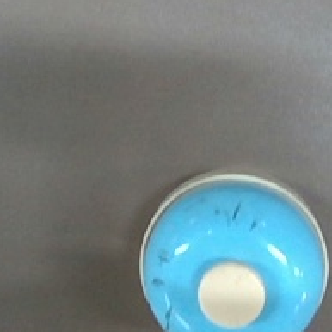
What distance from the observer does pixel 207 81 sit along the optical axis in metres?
0.228

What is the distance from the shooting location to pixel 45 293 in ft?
0.801

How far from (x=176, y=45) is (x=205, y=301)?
0.088m

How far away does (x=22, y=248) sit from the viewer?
0.796 feet

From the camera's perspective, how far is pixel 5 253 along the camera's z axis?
24.4 cm

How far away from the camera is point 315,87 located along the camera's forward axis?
0.225 m

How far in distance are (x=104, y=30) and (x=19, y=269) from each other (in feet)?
0.299

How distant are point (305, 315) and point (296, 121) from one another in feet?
0.215

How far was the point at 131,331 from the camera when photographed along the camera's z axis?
0.794 feet

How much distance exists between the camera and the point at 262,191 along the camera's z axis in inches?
8.26

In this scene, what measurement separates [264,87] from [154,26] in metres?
0.043

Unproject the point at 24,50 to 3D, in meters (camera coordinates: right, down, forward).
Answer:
(-0.049, -0.040, 0.234)

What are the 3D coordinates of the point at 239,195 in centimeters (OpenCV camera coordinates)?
(2.3, 0.9, 20.7)

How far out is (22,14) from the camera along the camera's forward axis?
23.3 cm
